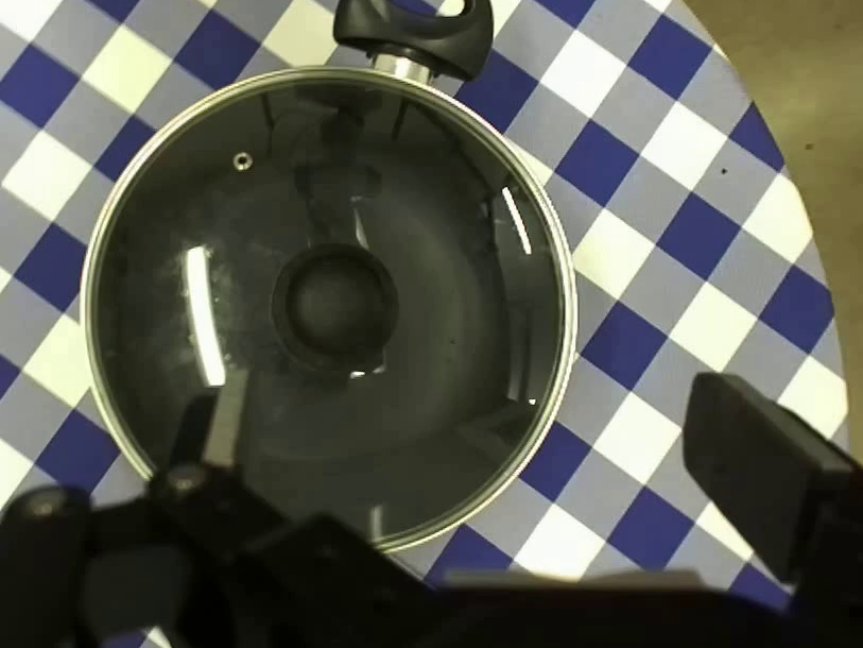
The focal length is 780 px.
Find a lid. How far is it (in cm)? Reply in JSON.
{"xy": [325, 259], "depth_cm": 48.4}
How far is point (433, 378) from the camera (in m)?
0.483
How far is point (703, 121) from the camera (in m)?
0.515
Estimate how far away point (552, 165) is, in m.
0.510
